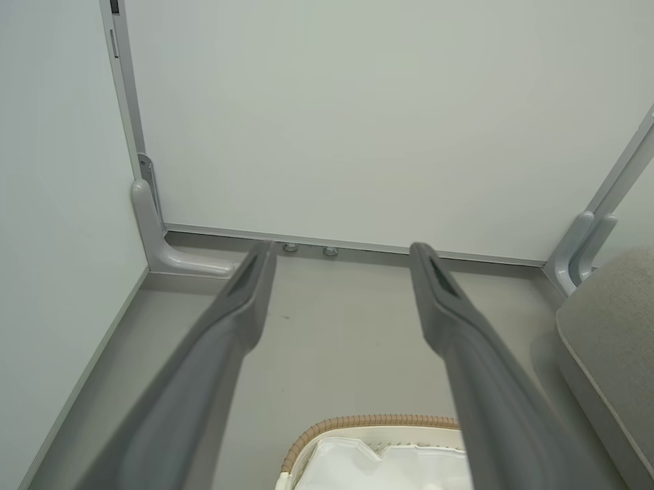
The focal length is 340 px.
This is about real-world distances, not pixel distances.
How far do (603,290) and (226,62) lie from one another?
71.4cm

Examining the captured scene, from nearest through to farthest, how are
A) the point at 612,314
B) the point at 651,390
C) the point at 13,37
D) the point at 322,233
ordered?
1. the point at 13,37
2. the point at 651,390
3. the point at 612,314
4. the point at 322,233

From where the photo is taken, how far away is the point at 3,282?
0.980 ft

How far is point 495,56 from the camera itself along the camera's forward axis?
0.53m

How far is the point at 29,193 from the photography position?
1.038 feet

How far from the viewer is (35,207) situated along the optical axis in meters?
0.33

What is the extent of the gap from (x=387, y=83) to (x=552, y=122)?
332mm

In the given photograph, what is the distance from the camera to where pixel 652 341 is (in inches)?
16.91

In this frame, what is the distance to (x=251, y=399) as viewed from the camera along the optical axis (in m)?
0.54

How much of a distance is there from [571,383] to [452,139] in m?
0.49

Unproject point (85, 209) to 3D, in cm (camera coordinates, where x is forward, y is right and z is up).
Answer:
(40.8, -30.0, 4.4)

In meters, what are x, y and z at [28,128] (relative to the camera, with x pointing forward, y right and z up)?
(0.301, -0.282, 0.110)

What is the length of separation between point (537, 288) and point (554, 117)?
0.45 m

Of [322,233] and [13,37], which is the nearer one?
[13,37]

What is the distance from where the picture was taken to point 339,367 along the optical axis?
60.3 cm

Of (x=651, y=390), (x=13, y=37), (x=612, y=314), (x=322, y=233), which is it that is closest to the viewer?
(x=13, y=37)

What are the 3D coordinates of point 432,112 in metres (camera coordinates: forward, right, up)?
(0.586, 0.191, 0.240)

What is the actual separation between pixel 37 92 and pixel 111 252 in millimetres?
240

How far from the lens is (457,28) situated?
502 mm

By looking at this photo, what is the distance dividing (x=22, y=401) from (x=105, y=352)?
232 mm

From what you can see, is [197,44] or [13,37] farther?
[197,44]

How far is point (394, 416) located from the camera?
0.40 meters

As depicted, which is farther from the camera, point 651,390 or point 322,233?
point 322,233
